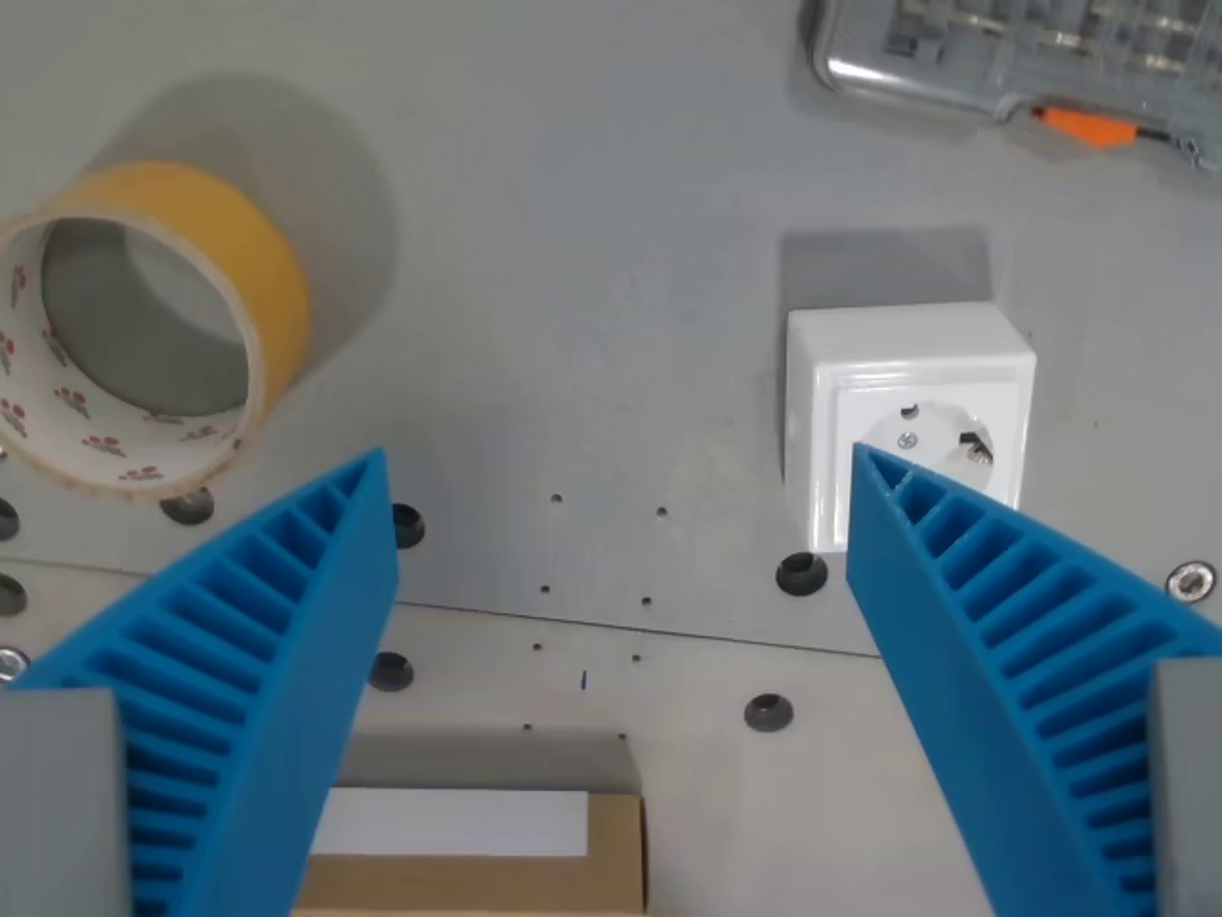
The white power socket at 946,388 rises 5.1 centimeters from the tabletop.
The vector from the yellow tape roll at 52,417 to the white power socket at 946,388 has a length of 25.8 centimeters.
